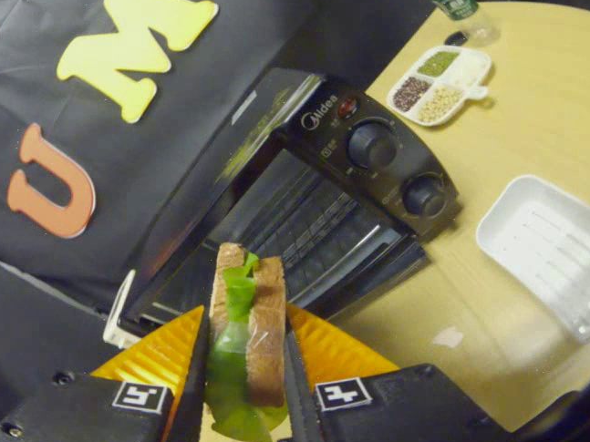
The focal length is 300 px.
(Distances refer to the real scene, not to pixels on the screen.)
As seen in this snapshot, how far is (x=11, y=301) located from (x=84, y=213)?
1.336 feet

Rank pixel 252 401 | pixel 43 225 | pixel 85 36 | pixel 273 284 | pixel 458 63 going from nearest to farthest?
pixel 252 401 < pixel 273 284 < pixel 458 63 < pixel 85 36 < pixel 43 225

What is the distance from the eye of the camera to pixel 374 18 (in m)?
0.490

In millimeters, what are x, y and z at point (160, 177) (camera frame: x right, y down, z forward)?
(-320, -116, 641)

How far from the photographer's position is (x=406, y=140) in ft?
0.676

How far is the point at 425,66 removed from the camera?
390 millimetres

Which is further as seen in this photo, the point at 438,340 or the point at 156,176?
the point at 156,176

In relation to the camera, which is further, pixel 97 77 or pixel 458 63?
pixel 97 77

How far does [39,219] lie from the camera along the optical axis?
0.657 meters

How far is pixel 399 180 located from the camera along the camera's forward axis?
22.6 cm

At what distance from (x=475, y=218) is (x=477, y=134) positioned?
0.118m

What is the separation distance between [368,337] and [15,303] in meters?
0.914

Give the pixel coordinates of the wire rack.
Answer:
[325, 222]

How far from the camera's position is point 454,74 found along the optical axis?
0.328 meters

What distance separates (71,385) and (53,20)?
0.837 metres

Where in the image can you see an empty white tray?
[560,255]

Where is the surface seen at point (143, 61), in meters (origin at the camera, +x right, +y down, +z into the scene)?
(-0.314, -0.394, 0.485)

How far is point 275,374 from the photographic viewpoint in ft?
0.338

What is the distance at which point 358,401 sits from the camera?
6.7 centimetres

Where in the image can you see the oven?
(302,167)
